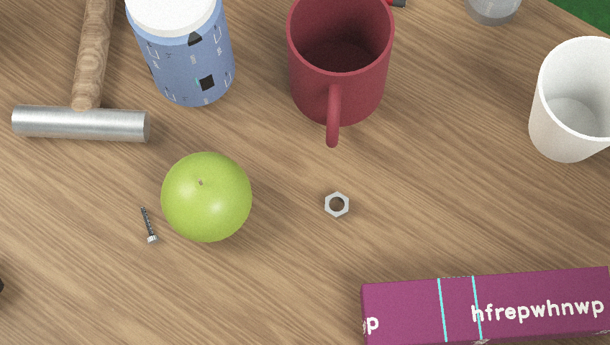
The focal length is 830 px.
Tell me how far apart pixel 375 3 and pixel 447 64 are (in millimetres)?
113

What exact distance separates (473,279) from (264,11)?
0.304m

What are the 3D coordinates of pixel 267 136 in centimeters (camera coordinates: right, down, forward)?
(-3.2, -3.0, 70.6)

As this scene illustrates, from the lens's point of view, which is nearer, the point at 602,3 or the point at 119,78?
the point at 119,78

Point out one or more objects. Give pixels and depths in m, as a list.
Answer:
- bolt (149,227): 0.675 m
- hammer (85,93): 0.694 m
- nut (337,198): 0.681 m
- cup (572,100): 0.709 m

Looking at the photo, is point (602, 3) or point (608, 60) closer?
point (608, 60)

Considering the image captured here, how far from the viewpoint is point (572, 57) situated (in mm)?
657

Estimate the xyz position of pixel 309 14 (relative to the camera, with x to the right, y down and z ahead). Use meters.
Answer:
(0.004, -0.128, 0.669)

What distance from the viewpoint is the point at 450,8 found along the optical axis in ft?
2.443

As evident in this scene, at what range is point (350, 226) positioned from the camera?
680 mm

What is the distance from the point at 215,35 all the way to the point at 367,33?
141 mm

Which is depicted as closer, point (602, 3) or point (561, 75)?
point (561, 75)

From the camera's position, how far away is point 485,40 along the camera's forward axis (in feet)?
2.407

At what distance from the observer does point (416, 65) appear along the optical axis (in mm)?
726

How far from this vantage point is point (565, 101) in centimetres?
70.9

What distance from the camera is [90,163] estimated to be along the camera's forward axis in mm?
700

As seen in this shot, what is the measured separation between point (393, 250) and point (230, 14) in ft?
0.847

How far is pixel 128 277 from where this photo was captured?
26.31 inches
